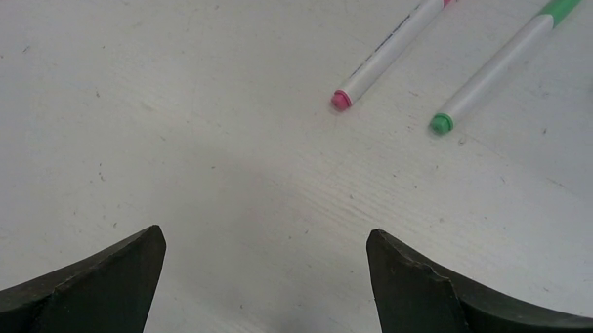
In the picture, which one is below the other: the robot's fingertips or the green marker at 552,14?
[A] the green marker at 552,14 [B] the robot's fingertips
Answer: B
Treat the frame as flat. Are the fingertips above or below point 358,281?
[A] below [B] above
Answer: B
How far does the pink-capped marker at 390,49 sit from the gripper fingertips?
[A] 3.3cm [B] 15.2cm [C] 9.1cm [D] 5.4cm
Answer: B
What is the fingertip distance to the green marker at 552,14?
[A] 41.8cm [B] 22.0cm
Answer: B
